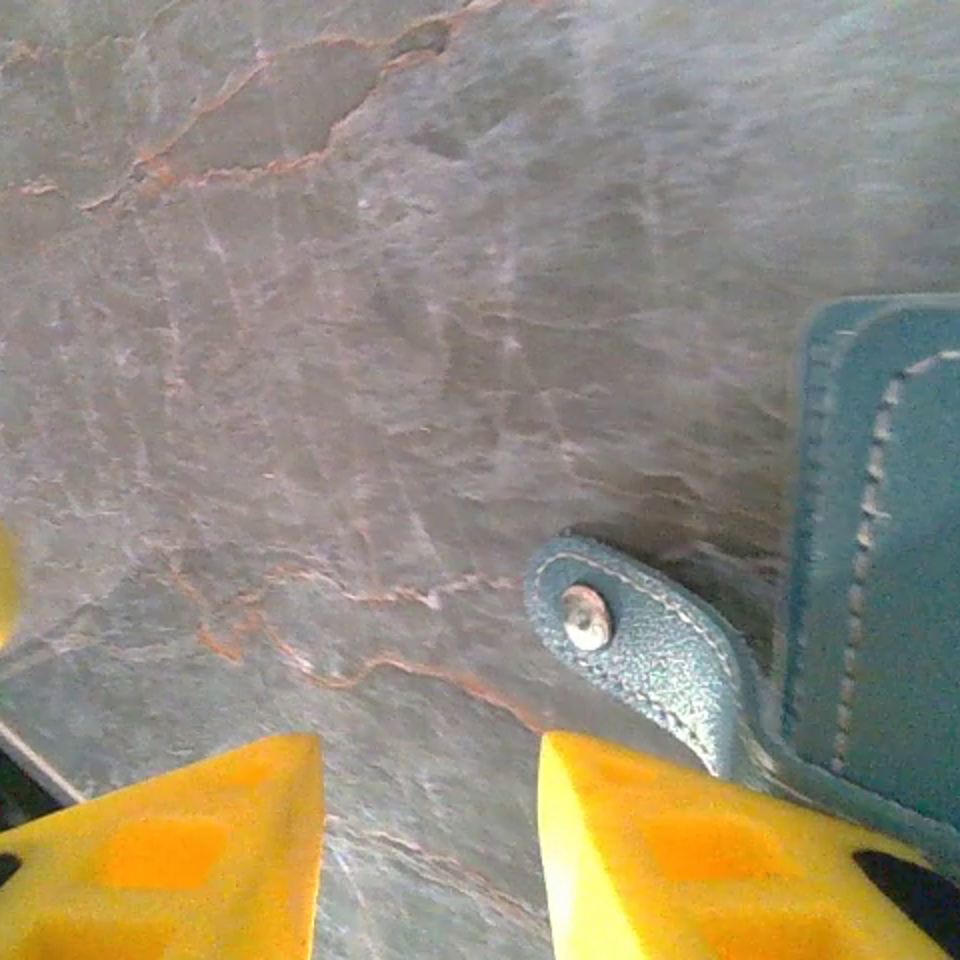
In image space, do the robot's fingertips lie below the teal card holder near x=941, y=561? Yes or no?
Yes.
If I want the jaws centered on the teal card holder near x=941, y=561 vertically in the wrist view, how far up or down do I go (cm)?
Offset is 3.3 cm up.
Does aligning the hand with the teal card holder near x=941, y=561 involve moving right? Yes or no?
yes
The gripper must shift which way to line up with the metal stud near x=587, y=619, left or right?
Pretty sure it's right.
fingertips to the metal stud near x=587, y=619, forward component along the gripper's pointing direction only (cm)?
About 2.4 cm.
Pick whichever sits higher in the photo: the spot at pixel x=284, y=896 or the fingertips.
In the photo, the fingertips appear higher than the spot at pixel x=284, y=896.
